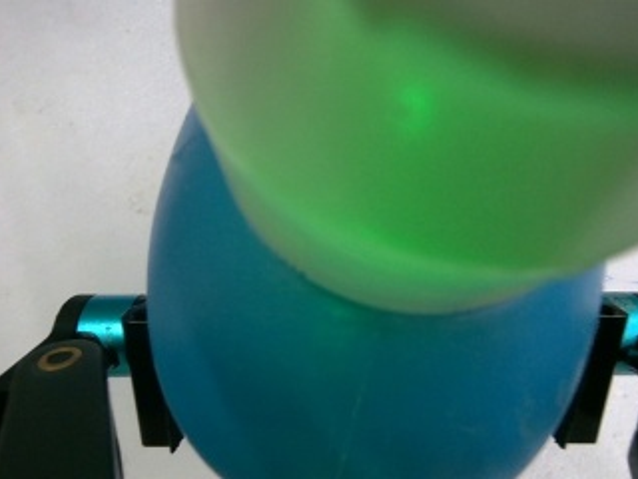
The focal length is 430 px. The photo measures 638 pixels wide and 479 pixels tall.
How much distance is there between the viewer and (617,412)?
19.6 centimetres

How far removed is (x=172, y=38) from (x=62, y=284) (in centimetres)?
15.5

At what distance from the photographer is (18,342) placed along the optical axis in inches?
7.70

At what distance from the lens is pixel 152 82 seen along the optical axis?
245 mm

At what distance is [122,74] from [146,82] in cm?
1.6

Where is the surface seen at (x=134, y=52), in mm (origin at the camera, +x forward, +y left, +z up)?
(252, 109, 111)

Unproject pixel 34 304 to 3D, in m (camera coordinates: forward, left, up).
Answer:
(0.202, 0.136, -0.031)

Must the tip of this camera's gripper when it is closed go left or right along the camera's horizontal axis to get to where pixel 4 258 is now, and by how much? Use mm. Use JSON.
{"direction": "left", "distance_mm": 161}

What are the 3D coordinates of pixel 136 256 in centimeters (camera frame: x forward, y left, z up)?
(21.1, 9.0, -0.8)

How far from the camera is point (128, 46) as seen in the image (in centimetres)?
25.3

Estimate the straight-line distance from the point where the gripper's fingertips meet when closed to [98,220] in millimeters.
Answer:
158

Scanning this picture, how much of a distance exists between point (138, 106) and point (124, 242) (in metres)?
0.081

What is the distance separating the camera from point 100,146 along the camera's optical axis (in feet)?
0.756

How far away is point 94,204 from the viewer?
219mm

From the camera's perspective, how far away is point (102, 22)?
258 mm

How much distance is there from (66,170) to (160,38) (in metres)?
0.097

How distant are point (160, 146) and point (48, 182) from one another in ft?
0.199

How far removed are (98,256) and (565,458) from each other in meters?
0.233

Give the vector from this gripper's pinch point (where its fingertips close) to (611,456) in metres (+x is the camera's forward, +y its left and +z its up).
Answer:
(0.078, -0.121, -0.087)

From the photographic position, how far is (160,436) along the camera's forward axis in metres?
0.081

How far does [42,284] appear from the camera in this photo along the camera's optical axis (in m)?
0.205
